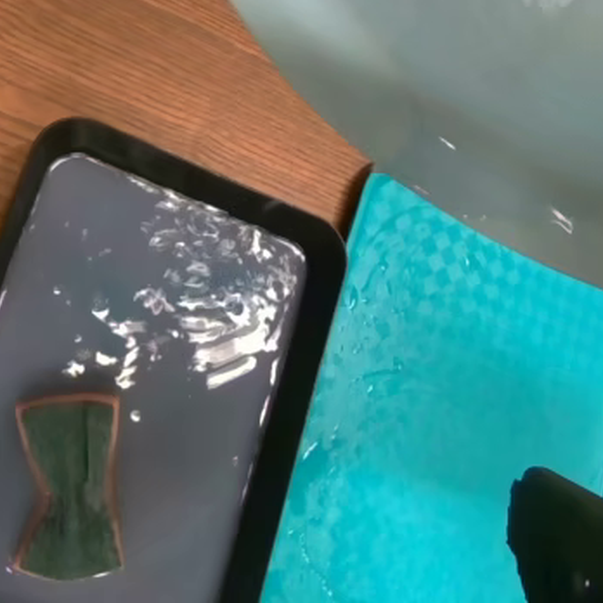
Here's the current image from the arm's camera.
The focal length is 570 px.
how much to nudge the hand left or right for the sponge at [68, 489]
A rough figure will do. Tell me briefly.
9 cm to the left to line up with the sponge at [68, 489].
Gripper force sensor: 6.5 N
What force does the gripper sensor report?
6.5 N
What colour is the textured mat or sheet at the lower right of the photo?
Turquoise
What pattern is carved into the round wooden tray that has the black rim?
The black-rimmed tray is rectangular, not round or wooden.
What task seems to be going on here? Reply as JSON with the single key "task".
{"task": "washing or wiping with water"}
